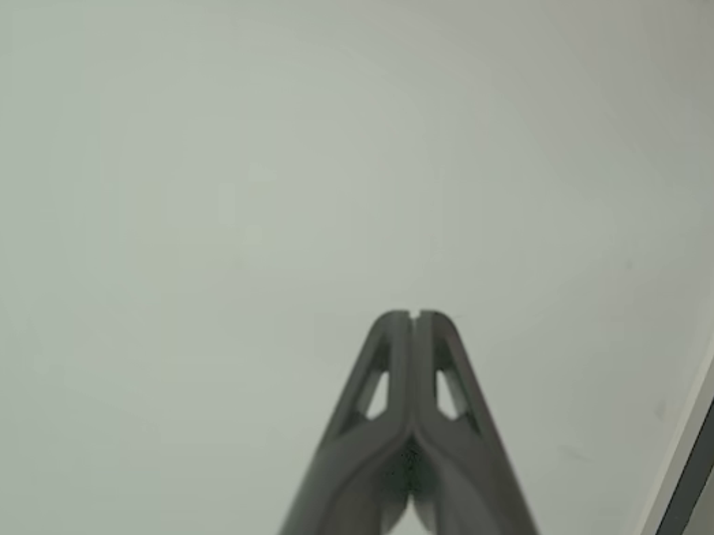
Input: Checking: how far is pixel (174, 71) from my camera right now? Tell me briefly.
Output: Roughly 599 mm from the viewpoint.
Input: For this image, determine the depth of pixel (527, 240). Tell me briefly.
Output: 660 mm or so.
Input: Depth of pixel (339, 275) from the viewer? Answer in a sentence.
Output: That's 684 mm.
Input: If I'm looking through this camera, how far away is pixel (32, 52)? Answer in a sentence.
Output: It's roughly 597 mm from the lens.
Input: What distance separates pixel (62, 150) from the camera? Tell me briefly.
Output: Roughly 635 mm.
Input: Compute the depth of pixel (488, 158) in camera coordinates. Answer in a sentence.
Output: The camera is 624 mm from pixel (488, 158).
Input: Is pixel (507, 254) less than 1000 mm away from where the picture was taken?
Output: Yes
